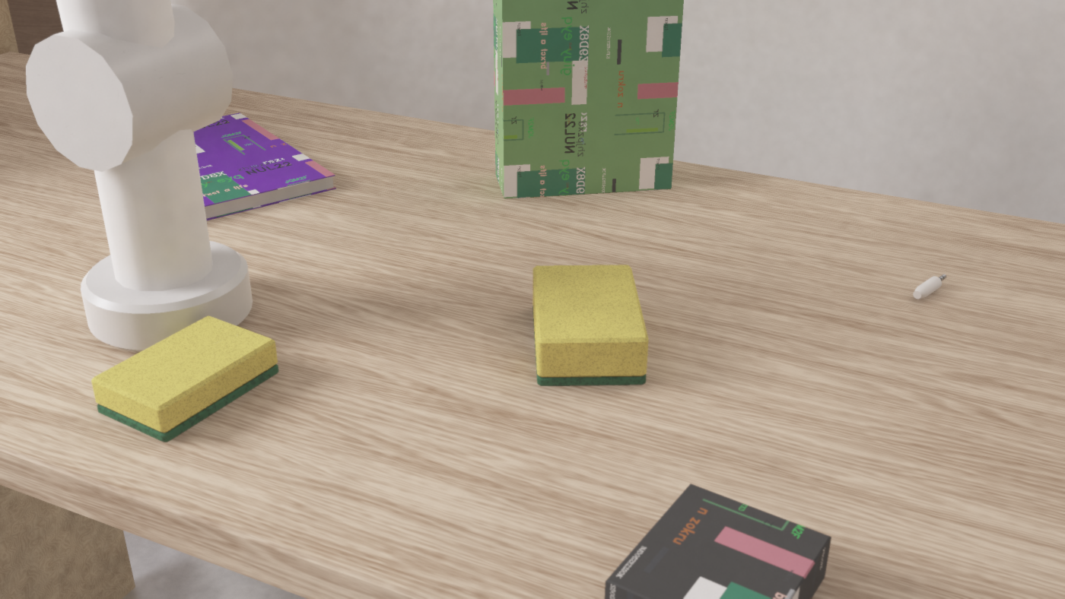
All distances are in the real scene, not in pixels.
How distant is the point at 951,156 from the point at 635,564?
761 millimetres

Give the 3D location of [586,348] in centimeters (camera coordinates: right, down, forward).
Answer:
(3.2, 3.0, 66.8)

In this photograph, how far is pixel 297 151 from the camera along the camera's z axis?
1.007 m

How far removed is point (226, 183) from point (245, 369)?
319mm

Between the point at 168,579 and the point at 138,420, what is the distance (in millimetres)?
1271

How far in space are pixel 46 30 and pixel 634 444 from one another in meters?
4.281

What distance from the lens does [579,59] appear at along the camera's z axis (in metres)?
0.896

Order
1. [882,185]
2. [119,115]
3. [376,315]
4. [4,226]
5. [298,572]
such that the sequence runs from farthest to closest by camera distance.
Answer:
[882,185], [4,226], [376,315], [119,115], [298,572]

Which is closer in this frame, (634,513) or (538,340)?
(634,513)

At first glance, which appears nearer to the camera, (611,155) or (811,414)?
(811,414)

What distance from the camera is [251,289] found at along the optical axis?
0.794 meters

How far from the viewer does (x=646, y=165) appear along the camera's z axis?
3.114 ft

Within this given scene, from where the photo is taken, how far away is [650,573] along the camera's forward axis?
0.494 m

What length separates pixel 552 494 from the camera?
586 mm

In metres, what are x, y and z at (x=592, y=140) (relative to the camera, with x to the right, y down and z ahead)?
(0.050, -0.135, 0.930)

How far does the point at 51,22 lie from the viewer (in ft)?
13.955

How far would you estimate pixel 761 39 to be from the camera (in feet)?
3.740
